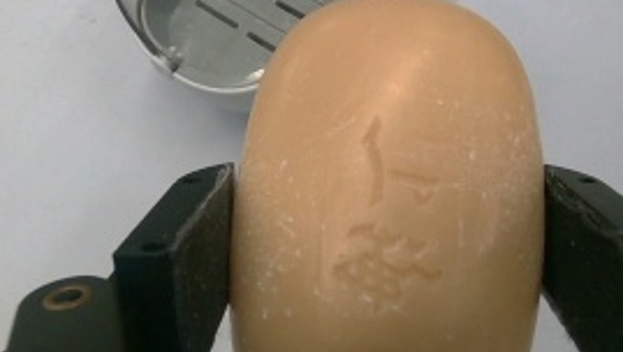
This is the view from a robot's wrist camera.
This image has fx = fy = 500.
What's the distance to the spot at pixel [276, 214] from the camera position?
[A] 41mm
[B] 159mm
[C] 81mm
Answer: C
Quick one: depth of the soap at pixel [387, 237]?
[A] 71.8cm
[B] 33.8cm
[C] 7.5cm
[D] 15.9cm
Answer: C
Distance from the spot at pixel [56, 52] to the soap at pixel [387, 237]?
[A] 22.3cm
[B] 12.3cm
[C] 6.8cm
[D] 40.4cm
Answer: A
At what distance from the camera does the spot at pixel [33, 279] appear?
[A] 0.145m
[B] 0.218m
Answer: B
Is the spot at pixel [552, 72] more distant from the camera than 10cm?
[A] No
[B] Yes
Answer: B
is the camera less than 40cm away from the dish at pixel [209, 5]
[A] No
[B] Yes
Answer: B
